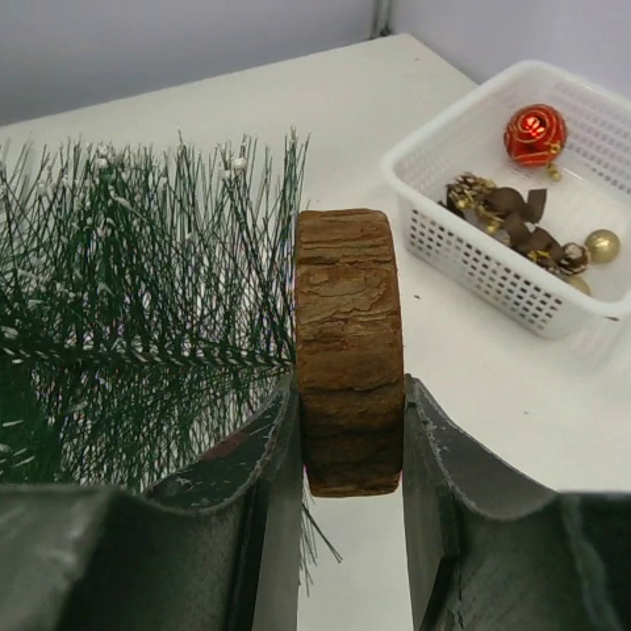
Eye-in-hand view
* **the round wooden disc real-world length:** 3 inches.
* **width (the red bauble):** 3 inches.
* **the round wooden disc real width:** 1 inch.
